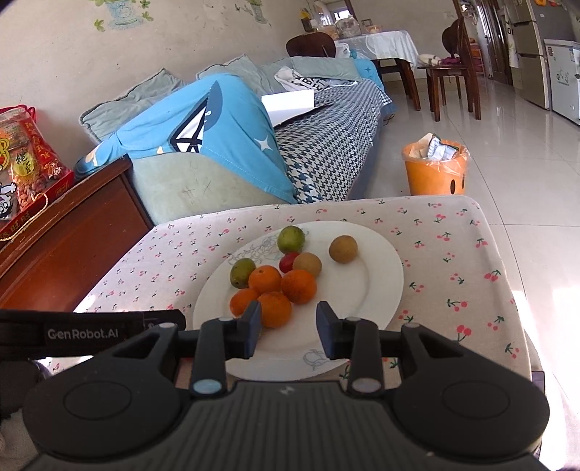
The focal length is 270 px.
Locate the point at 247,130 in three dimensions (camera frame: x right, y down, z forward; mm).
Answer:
(-54, -160, 355)

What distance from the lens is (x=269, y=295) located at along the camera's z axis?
220 millimetres

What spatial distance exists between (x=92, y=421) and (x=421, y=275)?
0.24m

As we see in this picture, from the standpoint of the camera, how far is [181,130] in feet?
1.22

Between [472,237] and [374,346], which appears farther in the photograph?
[472,237]

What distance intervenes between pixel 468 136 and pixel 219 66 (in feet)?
4.67

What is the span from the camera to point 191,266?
14.15 inches

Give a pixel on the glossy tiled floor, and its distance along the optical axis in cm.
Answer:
[508, 145], 103.5 cm

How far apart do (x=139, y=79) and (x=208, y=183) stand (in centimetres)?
81.8

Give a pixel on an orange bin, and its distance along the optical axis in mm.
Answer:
[435, 170], 586 mm

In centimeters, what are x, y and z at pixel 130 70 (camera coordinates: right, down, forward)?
(-61.0, -68.5, 76.8)

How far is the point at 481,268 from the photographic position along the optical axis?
7.69 inches

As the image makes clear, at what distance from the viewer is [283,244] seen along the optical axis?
11.37 inches

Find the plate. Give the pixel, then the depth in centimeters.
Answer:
[381,290], 20.8 centimeters

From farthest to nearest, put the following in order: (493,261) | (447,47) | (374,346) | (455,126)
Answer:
(447,47)
(455,126)
(493,261)
(374,346)

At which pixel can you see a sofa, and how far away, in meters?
[326,145], 0.626 meters

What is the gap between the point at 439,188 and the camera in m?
0.61

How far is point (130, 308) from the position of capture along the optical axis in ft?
1.04

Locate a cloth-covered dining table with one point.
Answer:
[381,45]

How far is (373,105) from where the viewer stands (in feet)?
4.04

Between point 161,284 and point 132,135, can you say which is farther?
point 132,135

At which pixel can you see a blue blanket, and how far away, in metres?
[203, 123], 0.353 metres

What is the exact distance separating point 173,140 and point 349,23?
88.24 inches
